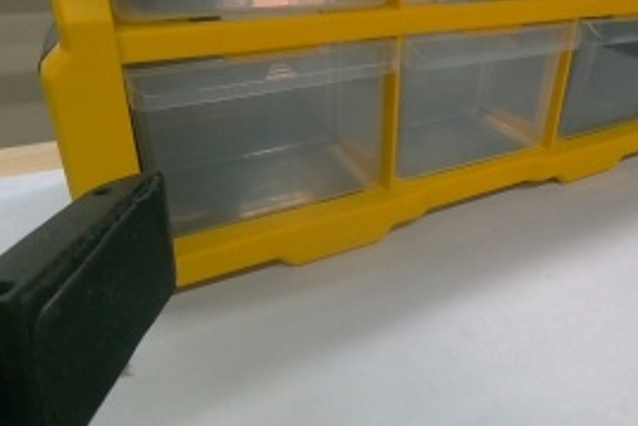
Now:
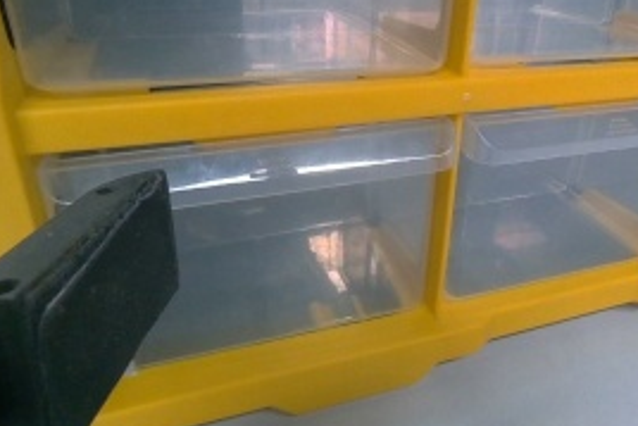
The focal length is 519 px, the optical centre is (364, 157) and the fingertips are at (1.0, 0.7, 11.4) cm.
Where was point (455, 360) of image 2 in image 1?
[405, 225]
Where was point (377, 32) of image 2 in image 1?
out of view
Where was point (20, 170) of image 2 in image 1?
[121, 71]
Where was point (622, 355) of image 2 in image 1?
[521, 215]
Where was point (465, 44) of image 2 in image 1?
out of view
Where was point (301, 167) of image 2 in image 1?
[293, 73]
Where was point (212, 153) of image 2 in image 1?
[233, 64]
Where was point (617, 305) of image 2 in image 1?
[516, 184]
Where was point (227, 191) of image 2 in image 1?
[244, 89]
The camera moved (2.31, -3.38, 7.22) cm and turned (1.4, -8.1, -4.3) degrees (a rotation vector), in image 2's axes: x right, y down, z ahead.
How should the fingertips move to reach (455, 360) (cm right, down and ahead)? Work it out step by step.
In image 1: (405, 225)
Lens distortion: small
Without the rotation = (405, 225) rotated by (-1.4, 8.1, 4.3) degrees = (475, 245)
Disparity in y = 245 - 360 = -115 px
Pixels from centre = 245 - 157 = 88 px
Depth = (focal length * move down - pixels from centre * move ahead) / disparity = (519 * (-3.38) - 88 * 7.22) / (-115) = (-1754.22 - 635.36) / (-115) = -2389.58 / (-115) = 20.8 cm
Right of the camera = (x - centre x) * depth / focal length = (455 - 364) * 20.8 / 519 = 3.6 cm
Down from the camera = (y - centre y) * depth / focal length = (360 - 157) * 20.8 / 519 = 8.1 cm
Offset = (right, down, depth) - fingertips = (3.6, 8.1, 20.8) - (1.0, 0.7, 11.4) = (2.6, 7.4, 9.4) cm
Between the fingers? no
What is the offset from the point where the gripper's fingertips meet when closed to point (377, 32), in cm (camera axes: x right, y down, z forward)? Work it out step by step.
In image 1: out of view, so can't triangulate
Depth by eye ~ 15.1 cm
Right of the camera = (x - centre x) * depth / focal length = (377 - 364) * 15.1 / 519 = 0.4 cm
Down from the camera = (y - centre y) * depth / focal length = (32 - 157) * 15.1 / 519 = -3.6 cm
Offset = (right, down, depth) - fingertips = (0.4, -3.6, 15.1) - (1.0, 0.7, 11.4) = (-0.6, -4.3, 3.7) cm
Between the fingers? no
